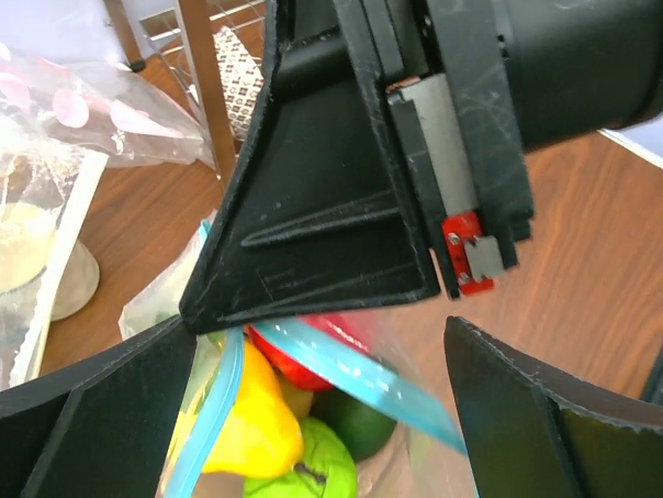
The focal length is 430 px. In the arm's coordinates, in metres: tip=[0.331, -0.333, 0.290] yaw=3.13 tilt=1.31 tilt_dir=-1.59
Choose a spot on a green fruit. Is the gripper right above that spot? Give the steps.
Green fruit: pixel (319, 488)
Spot straight below the gripper: (319, 327)
Offset right in the image ≈ 0.001 m
Offset up in the image ≈ -0.054 m
Image right, in the arm's axes = (cos(yaw), sin(yaw)) = (cos(3.13), sin(3.13)) = (-1.000, 0.012)
Image up, in the arm's axes = (-sin(yaw), cos(yaw)) = (-0.012, -1.000)
Move = offset right × image right + offset up × image up = 0.001 × (-1.000, 0.012) + (-0.054) × (-0.012, -1.000) = (0.000, 0.054) m
Goal = tip + move = (0.331, -0.333) + (0.000, 0.054) = (0.331, -0.279) m
Length of the move = √(0.000² + 0.054²) = 0.054 m
Lined up (within 0.02 m)? 0.054 ≥ 0.02, so no
